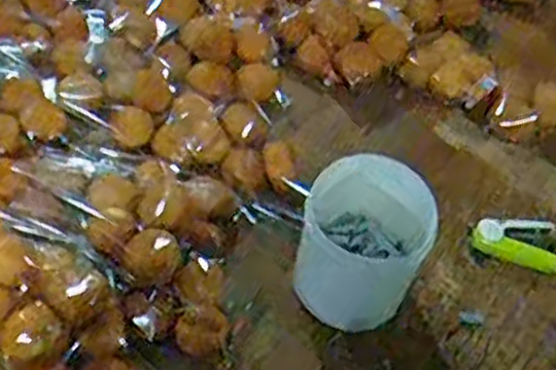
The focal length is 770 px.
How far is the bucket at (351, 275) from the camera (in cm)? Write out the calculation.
Opposite edges: (363, 152), (363, 331)
Real size ≈ 16.2 cm
Size in the image = 331 − 152 = 179 px
Depth = focal length × real size ÷ size in the image = 770 × 16.2 ÷ 179 = 69.7 cm
